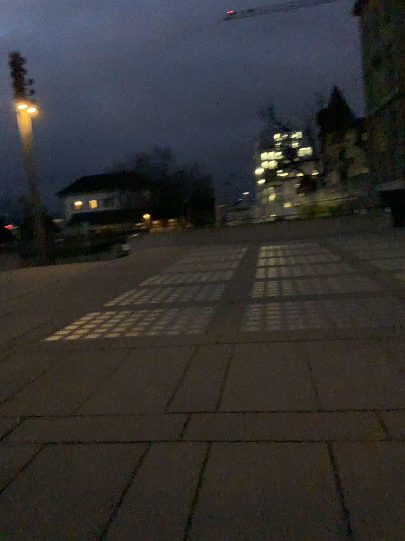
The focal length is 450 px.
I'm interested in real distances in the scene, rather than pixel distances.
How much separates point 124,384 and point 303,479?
2001 mm

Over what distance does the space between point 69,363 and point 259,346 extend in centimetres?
199

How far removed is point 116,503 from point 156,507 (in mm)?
224

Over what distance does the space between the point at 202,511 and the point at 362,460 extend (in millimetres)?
959

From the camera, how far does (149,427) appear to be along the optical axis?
3.14m

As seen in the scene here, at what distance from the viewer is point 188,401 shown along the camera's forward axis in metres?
3.52

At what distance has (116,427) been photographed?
319 centimetres

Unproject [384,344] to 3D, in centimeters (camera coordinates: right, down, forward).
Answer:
(180, 79, 443)

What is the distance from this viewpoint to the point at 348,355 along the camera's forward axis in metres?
4.22

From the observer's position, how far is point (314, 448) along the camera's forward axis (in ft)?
8.86

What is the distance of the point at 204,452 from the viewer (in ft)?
9.04

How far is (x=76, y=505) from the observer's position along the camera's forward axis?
7.72 feet

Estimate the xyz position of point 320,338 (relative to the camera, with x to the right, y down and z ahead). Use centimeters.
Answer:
(128, 79, 482)

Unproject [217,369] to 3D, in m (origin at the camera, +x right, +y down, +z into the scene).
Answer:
(0.14, 0.97, 4.15)

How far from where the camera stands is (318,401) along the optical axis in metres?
3.32

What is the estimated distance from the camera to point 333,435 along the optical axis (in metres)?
2.83
